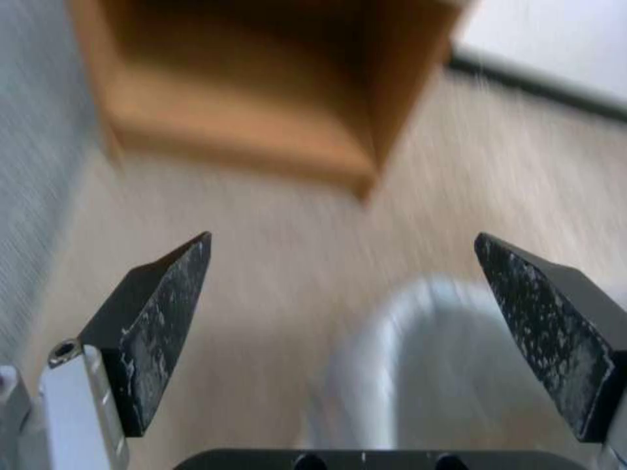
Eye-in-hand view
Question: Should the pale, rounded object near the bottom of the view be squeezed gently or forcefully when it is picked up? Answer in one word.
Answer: Gently

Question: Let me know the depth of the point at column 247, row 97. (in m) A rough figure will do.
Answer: Estimated at 0.48 meters.

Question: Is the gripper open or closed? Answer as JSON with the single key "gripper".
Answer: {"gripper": "open"}

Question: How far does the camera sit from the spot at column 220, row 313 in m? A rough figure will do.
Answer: I'd say 0.41 meters.

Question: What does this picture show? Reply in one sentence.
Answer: A blurry view past two dark, worn gripper fingers shows an open brown wooden box-like object and a pale, rounded, translucent-looking object on a beige surface.

